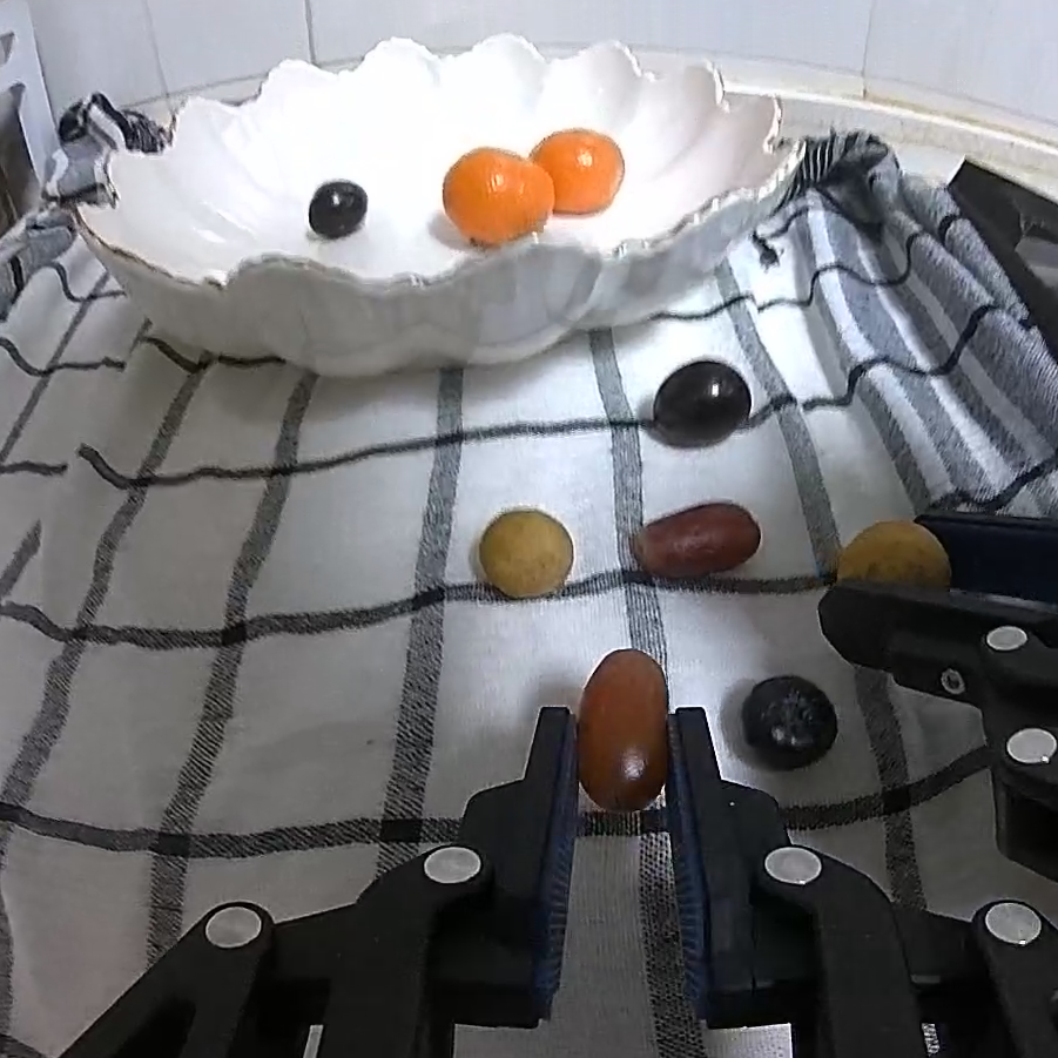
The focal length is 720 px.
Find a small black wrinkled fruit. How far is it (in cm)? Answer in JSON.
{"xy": [788, 722], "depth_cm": 15.2}
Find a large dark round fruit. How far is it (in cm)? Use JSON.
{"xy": [702, 404], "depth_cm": 20.9}
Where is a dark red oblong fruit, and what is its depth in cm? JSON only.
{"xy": [696, 539], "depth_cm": 18.2}
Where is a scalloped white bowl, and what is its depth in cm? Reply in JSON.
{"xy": [218, 216], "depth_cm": 26.2}
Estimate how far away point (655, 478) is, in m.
0.210
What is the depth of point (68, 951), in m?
0.108
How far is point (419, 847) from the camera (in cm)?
13.9
